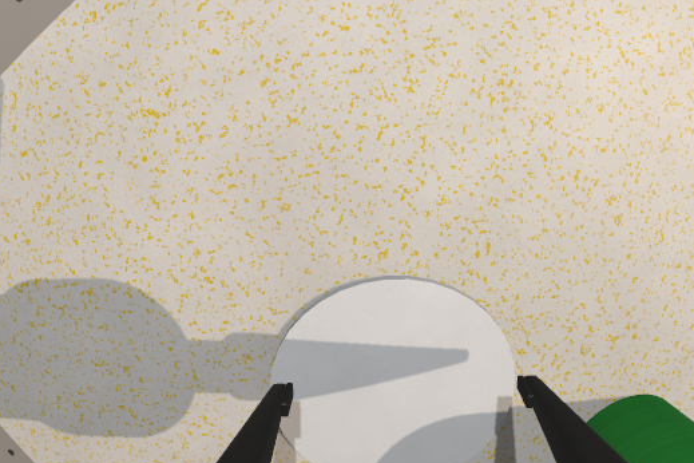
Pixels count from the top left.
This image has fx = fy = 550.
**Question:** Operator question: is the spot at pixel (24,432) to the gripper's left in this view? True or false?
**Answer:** True

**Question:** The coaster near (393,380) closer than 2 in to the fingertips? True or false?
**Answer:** True

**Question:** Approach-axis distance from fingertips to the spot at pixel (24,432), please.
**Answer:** Roughly 2.3 cm.

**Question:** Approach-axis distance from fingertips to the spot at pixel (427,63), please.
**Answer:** Roughly 2.5 cm.

